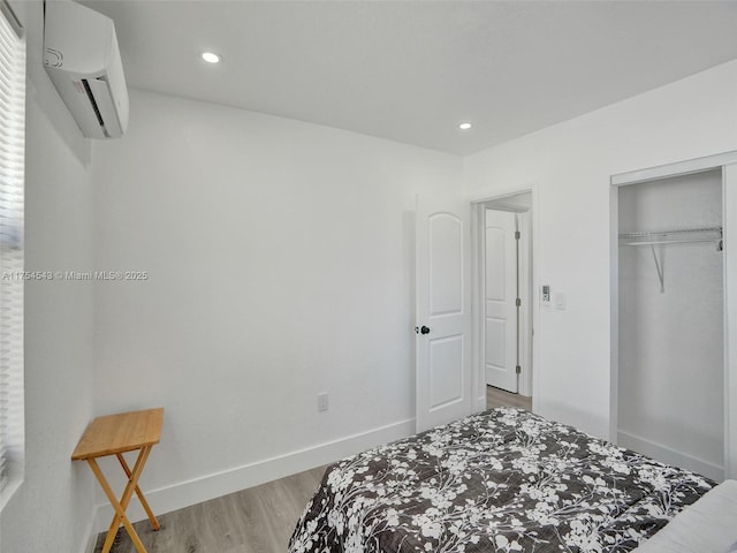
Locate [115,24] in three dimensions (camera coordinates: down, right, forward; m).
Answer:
(-1.11, -1.11, 1.63)

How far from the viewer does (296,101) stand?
93.7 inches

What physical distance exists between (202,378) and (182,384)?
0.37ft

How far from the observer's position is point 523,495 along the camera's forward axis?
1430 millimetres

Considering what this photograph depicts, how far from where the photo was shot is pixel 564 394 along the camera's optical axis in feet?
8.92

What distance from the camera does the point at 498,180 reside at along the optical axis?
10.7 ft

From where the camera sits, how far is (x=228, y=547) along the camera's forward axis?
1.95 m

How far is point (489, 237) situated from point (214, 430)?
3552 mm

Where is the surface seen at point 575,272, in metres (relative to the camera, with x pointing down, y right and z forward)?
(-0.03, 1.49, 2.67)

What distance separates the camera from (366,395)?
9.85 ft

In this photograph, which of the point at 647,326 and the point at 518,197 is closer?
the point at 647,326

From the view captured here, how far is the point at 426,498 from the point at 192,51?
2278 mm

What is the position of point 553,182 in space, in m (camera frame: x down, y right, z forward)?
(-0.71, 1.40, 2.81)

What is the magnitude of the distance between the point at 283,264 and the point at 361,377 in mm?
1101

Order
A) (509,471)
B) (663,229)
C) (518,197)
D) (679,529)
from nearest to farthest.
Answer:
(679,529) < (509,471) < (663,229) < (518,197)

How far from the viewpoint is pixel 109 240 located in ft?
6.91

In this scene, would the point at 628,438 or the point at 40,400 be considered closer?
the point at 40,400

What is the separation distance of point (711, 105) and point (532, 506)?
2290 mm

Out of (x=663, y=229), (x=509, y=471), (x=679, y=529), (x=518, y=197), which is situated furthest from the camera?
(x=518, y=197)

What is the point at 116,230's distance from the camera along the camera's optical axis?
2.12m

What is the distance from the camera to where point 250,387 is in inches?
98.5

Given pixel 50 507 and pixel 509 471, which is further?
pixel 509 471

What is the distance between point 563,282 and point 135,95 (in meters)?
3.07
